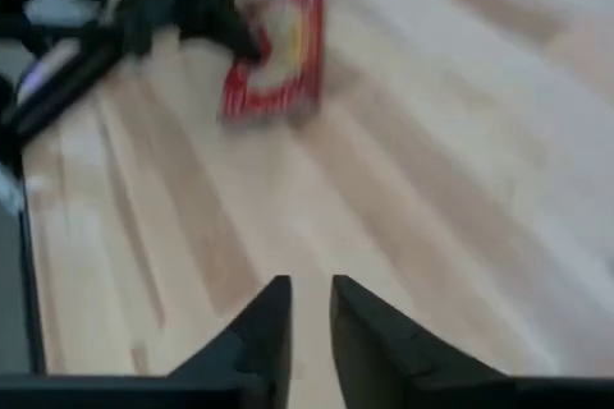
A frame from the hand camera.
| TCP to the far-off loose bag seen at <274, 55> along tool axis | 36 cm. |
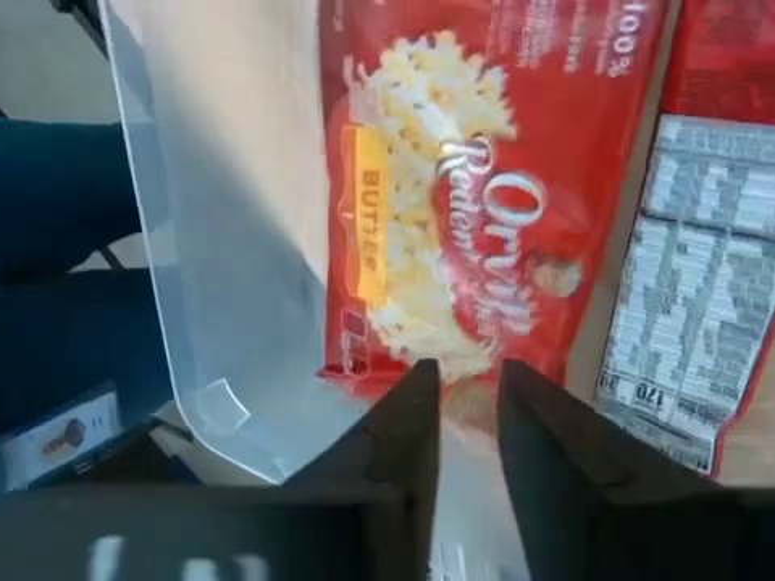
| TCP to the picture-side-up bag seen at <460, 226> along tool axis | 6 cm. |
